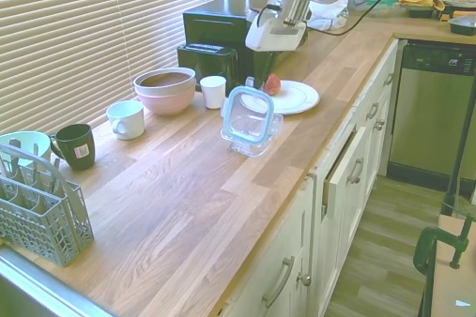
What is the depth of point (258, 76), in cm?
86.6
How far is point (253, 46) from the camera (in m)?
0.762
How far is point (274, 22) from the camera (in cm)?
76.3
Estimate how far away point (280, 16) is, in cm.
78.2
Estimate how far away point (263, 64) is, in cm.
84.8
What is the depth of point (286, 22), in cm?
80.1
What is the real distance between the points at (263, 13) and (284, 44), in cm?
13.0
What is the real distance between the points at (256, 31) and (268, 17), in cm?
3.7
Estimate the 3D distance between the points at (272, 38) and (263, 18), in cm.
5.9
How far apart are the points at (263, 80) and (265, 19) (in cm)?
16.2
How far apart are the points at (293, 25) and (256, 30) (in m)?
0.103
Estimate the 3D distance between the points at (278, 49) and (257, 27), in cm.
10.1
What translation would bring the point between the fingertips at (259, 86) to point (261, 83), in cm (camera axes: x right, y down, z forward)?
0.3, -0.6, -1.5
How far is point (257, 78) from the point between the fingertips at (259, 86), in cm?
2.4
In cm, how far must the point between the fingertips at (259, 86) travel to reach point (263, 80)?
2.7
